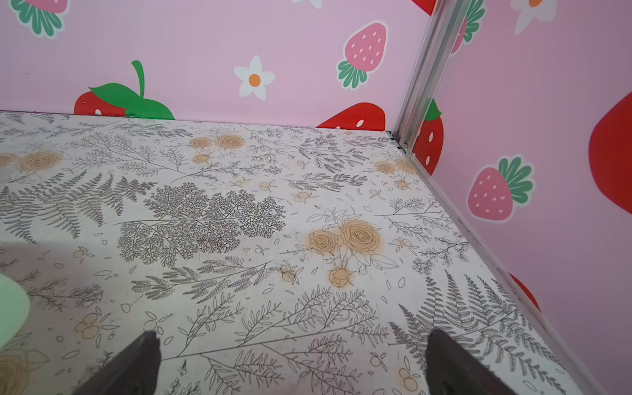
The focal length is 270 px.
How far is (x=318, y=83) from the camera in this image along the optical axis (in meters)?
0.437

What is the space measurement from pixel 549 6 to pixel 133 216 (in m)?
0.461

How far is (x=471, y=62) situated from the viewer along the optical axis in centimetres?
38.5

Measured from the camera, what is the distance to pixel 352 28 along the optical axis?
0.403 m

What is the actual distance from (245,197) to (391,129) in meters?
0.319

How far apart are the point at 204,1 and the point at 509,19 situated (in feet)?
1.242

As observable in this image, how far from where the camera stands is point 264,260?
0.243 meters

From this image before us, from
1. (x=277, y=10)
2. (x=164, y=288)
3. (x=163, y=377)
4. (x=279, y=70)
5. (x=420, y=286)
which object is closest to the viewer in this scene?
(x=163, y=377)

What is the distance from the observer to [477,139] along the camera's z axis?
37.5 centimetres

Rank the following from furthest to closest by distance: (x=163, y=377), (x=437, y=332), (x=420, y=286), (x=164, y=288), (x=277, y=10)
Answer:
(x=277, y=10) > (x=420, y=286) > (x=164, y=288) > (x=163, y=377) > (x=437, y=332)

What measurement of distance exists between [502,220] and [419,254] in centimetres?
13.3

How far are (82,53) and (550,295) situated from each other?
0.632 m

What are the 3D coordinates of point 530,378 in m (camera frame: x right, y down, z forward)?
(0.152, 0.121, 0.211)

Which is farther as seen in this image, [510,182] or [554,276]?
[510,182]

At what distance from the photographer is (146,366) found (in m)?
0.083

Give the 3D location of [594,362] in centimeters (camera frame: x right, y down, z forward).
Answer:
(23.7, 13.2, 25.7)

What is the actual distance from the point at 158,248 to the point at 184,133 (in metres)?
0.207

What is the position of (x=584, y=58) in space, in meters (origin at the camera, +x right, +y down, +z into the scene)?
(0.241, -0.118, 0.265)

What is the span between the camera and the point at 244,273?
229mm

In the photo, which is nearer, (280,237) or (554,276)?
(280,237)

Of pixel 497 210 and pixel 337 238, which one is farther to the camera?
pixel 497 210

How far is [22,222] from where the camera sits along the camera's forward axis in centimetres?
22.3

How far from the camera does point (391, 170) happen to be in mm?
401
